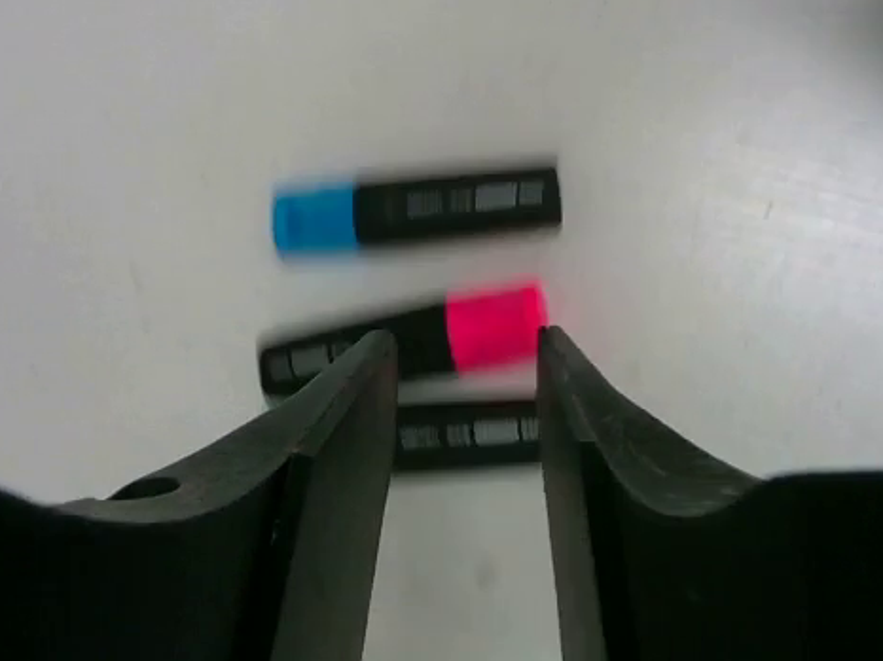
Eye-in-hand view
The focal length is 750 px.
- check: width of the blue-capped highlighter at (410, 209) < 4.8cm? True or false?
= true
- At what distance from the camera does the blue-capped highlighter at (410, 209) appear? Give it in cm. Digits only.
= 26
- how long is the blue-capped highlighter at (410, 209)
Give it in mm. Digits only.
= 105
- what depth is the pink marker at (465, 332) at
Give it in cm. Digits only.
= 25
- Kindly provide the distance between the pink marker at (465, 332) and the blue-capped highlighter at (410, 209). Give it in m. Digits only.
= 0.05
